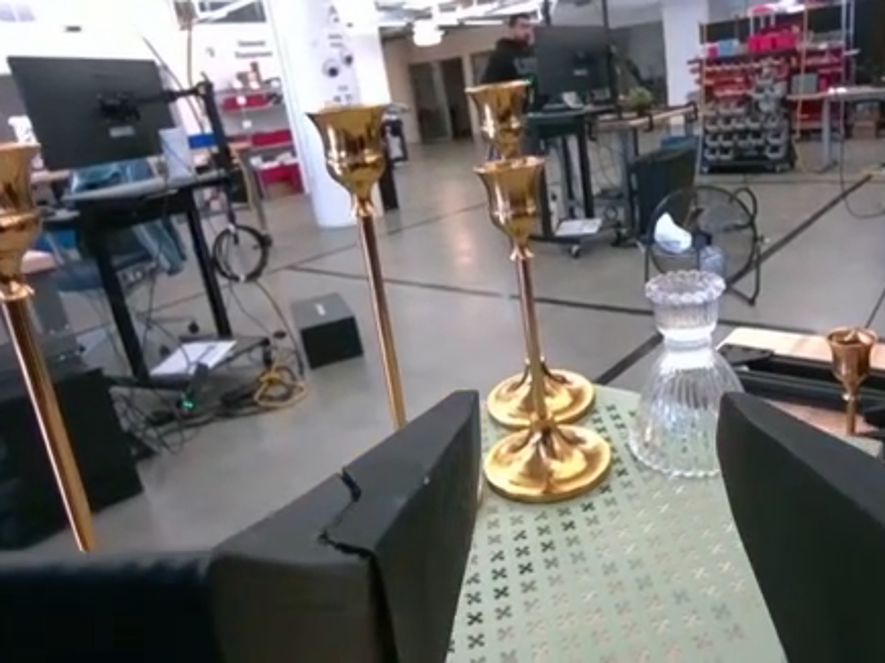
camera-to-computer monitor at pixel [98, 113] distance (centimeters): 280
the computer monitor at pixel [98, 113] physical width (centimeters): 58
